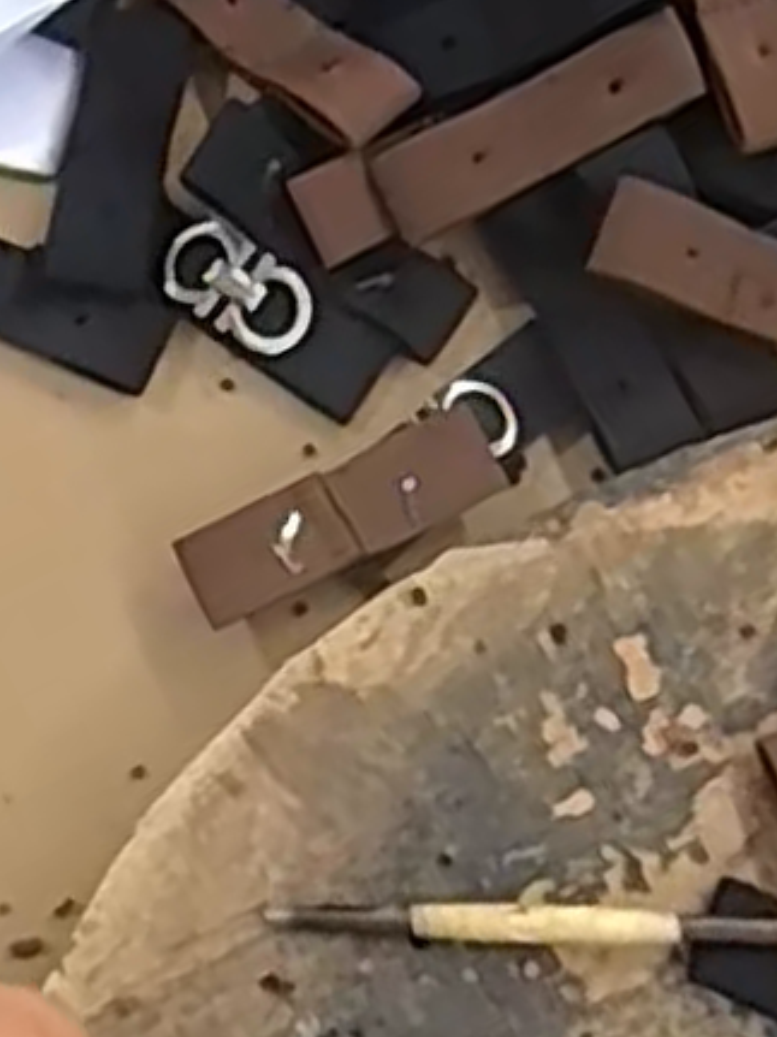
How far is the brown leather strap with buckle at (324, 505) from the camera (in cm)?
32.1
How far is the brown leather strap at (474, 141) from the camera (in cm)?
32.7
